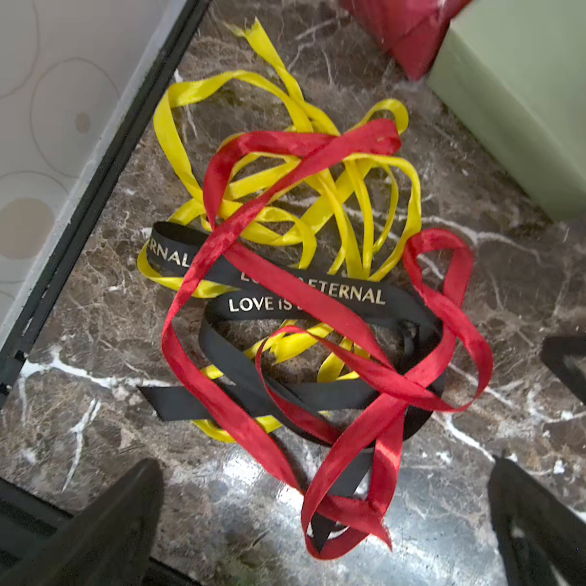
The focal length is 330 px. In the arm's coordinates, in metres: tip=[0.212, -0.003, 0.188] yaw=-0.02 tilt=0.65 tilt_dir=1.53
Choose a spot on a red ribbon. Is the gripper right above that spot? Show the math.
Red ribbon: at (323, 151)
Going straight down, the gripper lands at: (320, 399)
Error right in the picture ≈ 0.002 m
Error up in the picture ≈ 0.186 m
Picture right, in the arm's axes = (cos(yaw), sin(yaw)) = (cos(-0.02), sin(-0.02)) = (1.000, -0.020)
Picture up, in the arm's axes = (-sin(yaw), cos(yaw)) = (0.020, 1.000)
Move = error right × picture right + error up × picture up = 0.002 × (1.000, -0.020) + 0.186 × (0.020, 1.000) = (0.006, 0.186) m
Target = tip + move = (0.212, -0.003) + (0.006, 0.186) = (0.218, 0.183) m
Distance to move = √(0.006² + 0.186²) = 0.186 m
Lined up (within 0.02 m)? 0.186 ≥ 0.02, so no
